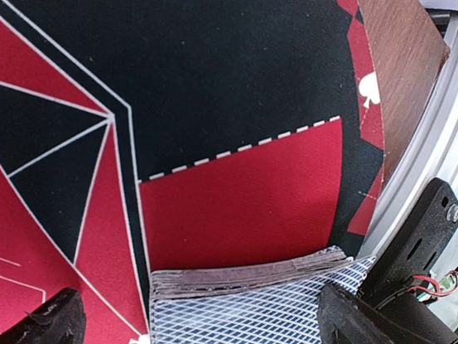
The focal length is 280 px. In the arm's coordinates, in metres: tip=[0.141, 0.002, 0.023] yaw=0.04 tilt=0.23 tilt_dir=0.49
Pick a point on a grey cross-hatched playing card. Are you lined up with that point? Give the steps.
Grey cross-hatched playing card: at (260, 313)
Spot straight below the gripper: (200, 306)
Gap right in the image ≈ 0.023 m
Gap up in the image ≈ -0.008 m
Image right, in the arm's axes = (cos(yaw), sin(yaw)) = (cos(0.04), sin(0.04)) = (0.999, 0.040)
Image up, in the arm's axes = (-sin(yaw), cos(yaw)) = (-0.040, 0.999)
Move = gap right × image right + gap up × image up = 0.023 × (0.999, 0.040) + (-0.008) × (-0.040, 0.999) = (0.023, -0.007) m
Goal = tip + move = (0.141, 0.002) + (0.023, -0.007) = (0.164, -0.005) m
Distance to move = √(0.023² + (-0.007)²) = 0.024 m
Lined up (within 0.02 m)? 0.024 ≥ 0.02, so no
